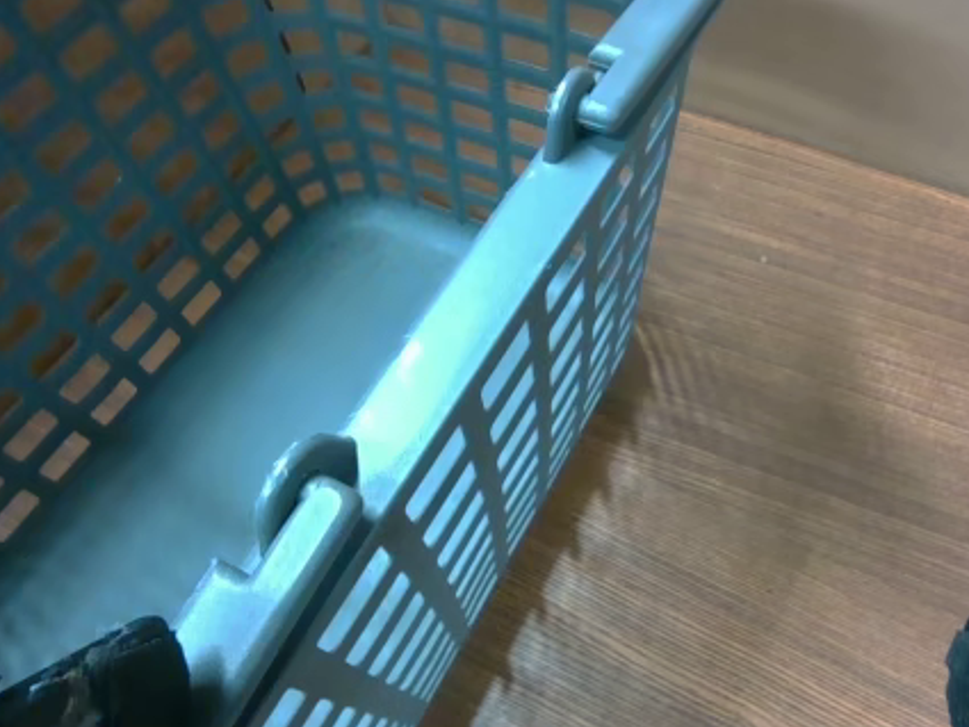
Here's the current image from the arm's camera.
After a 57 cm push forward along its pointing axis, is the end effector still shy of the basket at <131, 146>? (yes/no)
no
Relative to where the hand is now, is the basket at <131, 146> left or right?
left
